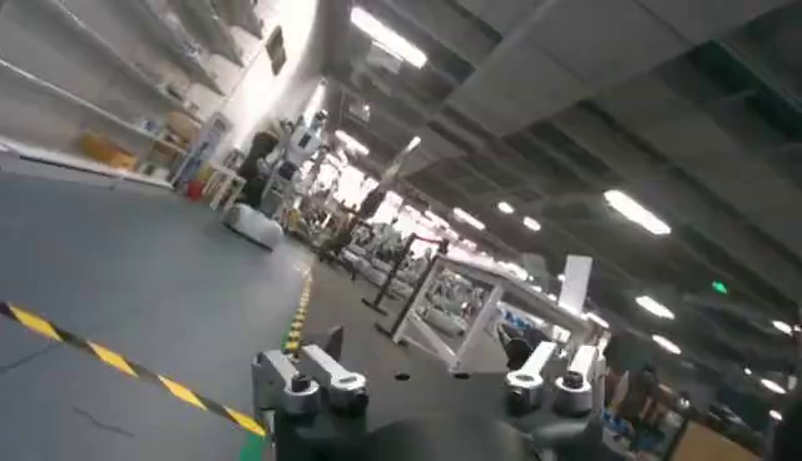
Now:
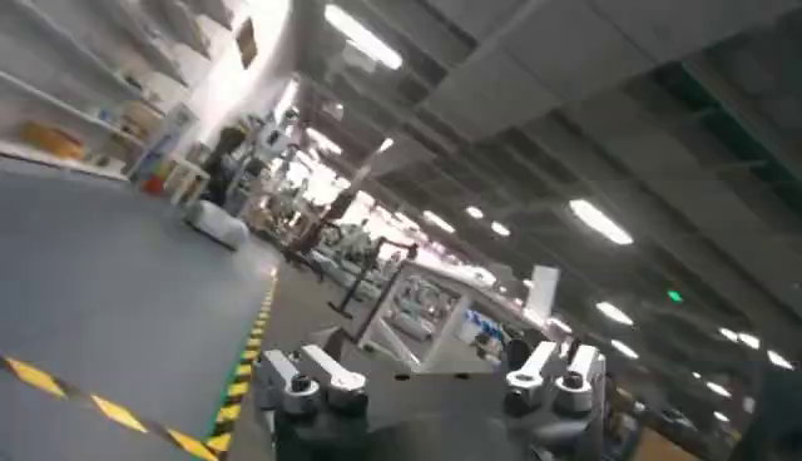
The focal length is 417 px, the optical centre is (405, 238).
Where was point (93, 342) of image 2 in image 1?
[153, 331]
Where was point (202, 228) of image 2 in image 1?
[239, 230]
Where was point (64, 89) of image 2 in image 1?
[114, 103]
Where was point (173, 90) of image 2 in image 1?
[210, 100]
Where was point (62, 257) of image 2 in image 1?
[120, 256]
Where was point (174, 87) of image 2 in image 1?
[211, 96]
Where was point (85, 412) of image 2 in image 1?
[154, 390]
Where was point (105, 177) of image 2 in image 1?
[152, 184]
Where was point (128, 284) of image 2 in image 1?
[179, 281]
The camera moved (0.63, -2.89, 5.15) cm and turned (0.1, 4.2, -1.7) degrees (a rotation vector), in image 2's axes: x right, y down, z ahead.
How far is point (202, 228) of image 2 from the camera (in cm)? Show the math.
Match in image 1: (239, 230)
Lens distortion: small
Without the rotation = (239, 230) rotated by (-0.1, -4.2, 1.7) degrees = (203, 225)
Disparity in y = 225 - 228 = -3 px, too small to triangulate
Depth by eye ~ 447.2 cm
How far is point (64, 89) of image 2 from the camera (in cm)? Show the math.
Match in image 1: (114, 103)
Lens distortion: small
Without the rotation = (114, 103) rotated by (-0.1, -4.2, 1.7) degrees = (71, 87)
Disparity in x = 71 - 64 = 7 px, too small to triangulate
Depth by eye ~ 262.0 cm
